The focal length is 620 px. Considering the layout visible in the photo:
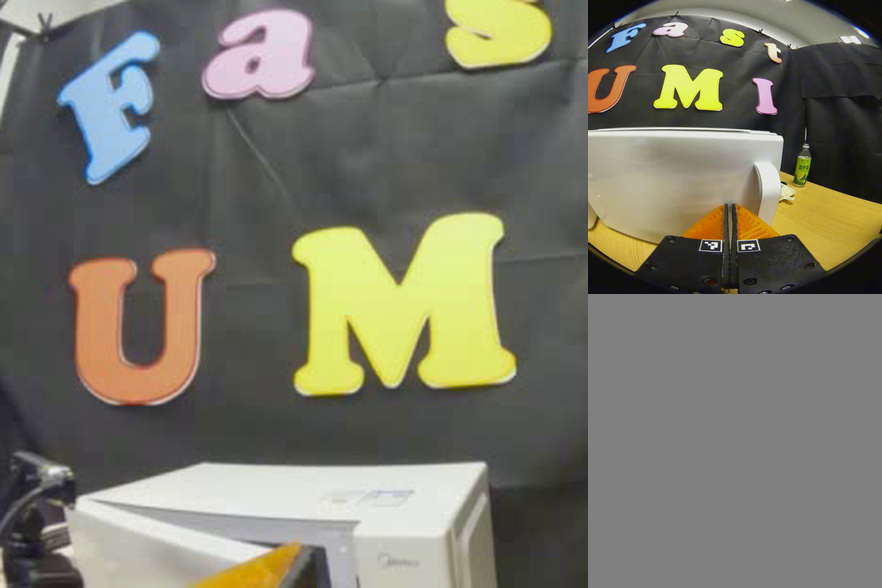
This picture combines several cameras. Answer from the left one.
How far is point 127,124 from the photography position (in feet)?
3.756

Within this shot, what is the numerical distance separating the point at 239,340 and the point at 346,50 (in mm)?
617

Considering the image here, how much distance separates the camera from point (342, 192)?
98.9 cm

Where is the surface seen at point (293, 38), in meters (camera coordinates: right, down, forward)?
(-0.026, -0.551, 1.072)

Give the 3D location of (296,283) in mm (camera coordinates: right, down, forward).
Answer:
(4, -19, 992)

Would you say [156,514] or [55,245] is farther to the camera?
[55,245]

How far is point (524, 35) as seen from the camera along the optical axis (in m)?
0.901

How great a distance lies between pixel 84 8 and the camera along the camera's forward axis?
1.822 metres

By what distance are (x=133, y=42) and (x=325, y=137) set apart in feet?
1.775

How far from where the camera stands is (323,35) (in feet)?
3.466

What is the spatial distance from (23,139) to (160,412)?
71.9 centimetres

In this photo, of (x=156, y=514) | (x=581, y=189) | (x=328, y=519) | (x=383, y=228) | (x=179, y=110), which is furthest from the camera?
(x=179, y=110)

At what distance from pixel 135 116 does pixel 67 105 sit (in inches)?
7.56

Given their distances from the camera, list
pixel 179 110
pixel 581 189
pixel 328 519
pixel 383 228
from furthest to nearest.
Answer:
pixel 179 110 → pixel 383 228 → pixel 581 189 → pixel 328 519

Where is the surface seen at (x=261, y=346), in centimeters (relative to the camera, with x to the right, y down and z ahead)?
(-5.6, 9.6, 98.9)

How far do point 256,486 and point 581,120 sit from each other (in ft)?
2.538

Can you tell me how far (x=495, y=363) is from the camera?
837 millimetres

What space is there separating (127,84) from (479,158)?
0.738 metres

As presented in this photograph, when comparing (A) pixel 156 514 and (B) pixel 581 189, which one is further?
(B) pixel 581 189

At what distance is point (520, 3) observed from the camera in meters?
0.911

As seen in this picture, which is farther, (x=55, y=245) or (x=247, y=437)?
(x=55, y=245)

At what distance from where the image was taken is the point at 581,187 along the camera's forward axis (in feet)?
2.709

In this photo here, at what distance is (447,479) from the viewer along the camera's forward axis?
63.6 centimetres
